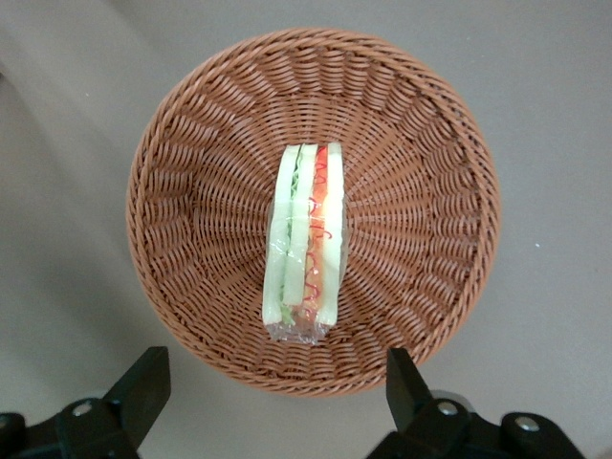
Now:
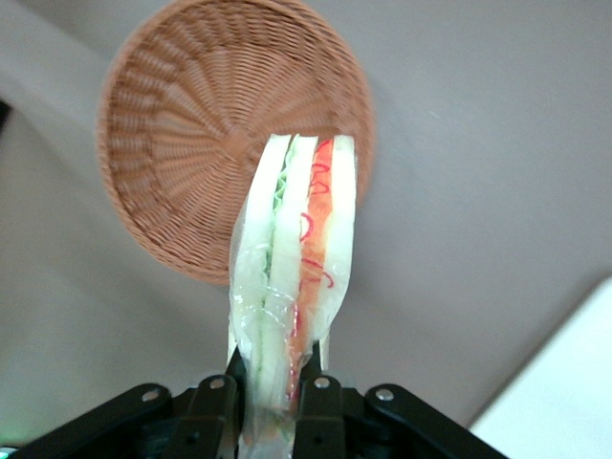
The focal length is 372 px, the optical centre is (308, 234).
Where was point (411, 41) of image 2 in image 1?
[538, 156]
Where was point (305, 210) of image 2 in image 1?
moved
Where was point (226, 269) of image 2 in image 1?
[262, 366]
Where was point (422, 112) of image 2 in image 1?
[524, 236]
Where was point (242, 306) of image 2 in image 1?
moved
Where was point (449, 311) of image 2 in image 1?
hidden
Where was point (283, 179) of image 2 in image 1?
moved
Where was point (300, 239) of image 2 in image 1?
moved
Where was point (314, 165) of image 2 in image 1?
moved
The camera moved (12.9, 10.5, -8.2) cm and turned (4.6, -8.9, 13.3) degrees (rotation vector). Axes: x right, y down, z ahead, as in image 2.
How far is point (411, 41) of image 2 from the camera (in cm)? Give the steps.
Same point in image 1: (538, 156)
Lens distortion: small
Without the rotation = (538, 156) rotated by (-4.6, 8.9, -13.3) degrees = (596, 117)
Disparity in x = 596 - 411 = 185 px
Pixels from centre = 596 - 308 = 288 px
Depth = (focal length × move right - pixels from centre × move ahead) / disparity = (372 × 12.9 - 288 × (-8.2)) / 185 = (4798.8 - (-2361.6)) / 185 = 7160.4 / 185 = 38.7 cm
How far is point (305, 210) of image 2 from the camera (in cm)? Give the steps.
Same point in image 1: it moved, so can't triangulate
Depth ≈ 14.5 cm
